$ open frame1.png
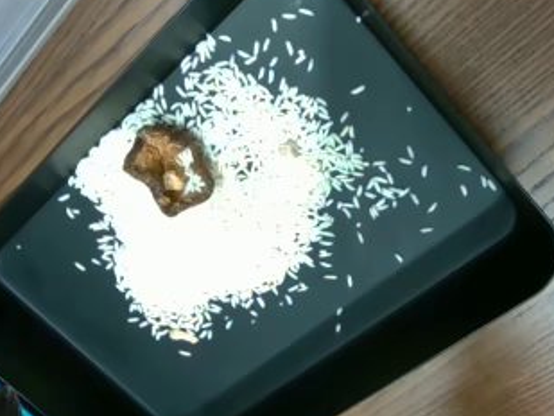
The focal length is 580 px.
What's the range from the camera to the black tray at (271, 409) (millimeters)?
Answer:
337
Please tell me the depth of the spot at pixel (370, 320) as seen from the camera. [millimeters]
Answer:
310
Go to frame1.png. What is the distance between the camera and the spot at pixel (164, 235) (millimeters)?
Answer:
309
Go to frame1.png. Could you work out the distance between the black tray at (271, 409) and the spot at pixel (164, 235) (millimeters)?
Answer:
120
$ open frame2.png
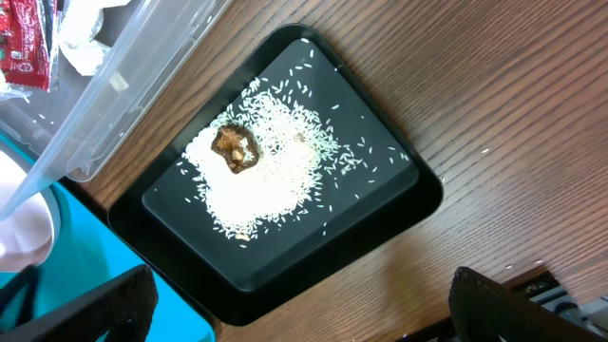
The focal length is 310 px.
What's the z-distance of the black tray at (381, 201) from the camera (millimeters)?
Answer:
294
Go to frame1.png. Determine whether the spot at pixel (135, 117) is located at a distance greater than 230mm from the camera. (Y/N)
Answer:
Y.
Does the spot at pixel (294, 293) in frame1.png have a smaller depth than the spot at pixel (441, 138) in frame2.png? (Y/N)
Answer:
N.
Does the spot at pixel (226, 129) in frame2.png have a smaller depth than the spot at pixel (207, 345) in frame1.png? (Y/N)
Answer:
Y.
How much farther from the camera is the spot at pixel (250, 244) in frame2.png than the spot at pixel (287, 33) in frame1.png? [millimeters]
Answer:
77
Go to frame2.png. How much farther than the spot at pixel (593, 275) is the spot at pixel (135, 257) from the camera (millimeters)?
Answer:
70
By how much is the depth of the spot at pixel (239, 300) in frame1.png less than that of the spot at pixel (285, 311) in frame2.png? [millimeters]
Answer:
55
